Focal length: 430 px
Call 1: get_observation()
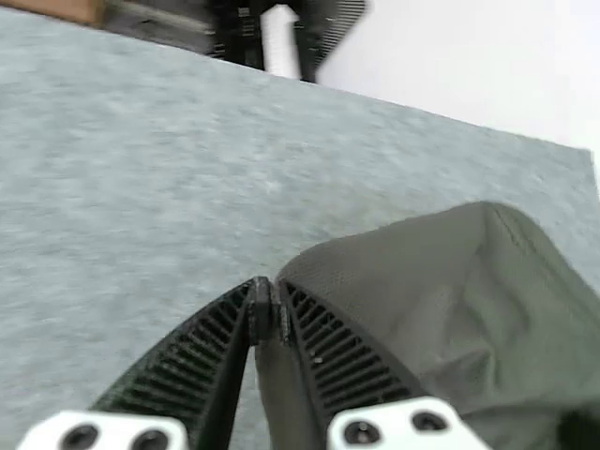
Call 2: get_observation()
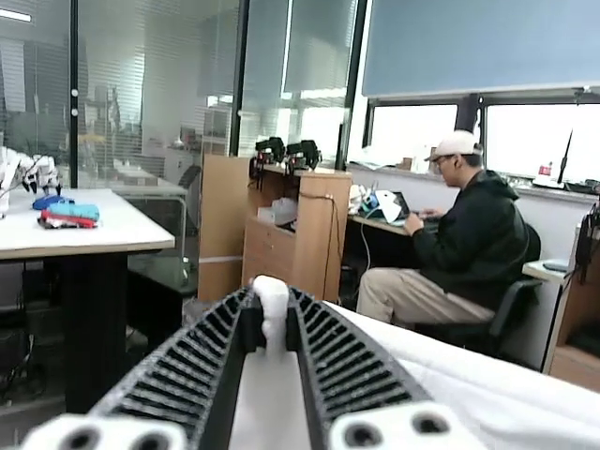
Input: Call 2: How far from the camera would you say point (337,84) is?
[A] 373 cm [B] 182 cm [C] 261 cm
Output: C
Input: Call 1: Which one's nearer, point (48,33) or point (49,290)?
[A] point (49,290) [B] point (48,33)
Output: A
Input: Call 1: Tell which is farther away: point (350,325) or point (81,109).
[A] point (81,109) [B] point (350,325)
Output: A
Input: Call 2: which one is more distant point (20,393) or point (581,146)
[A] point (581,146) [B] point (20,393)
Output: A
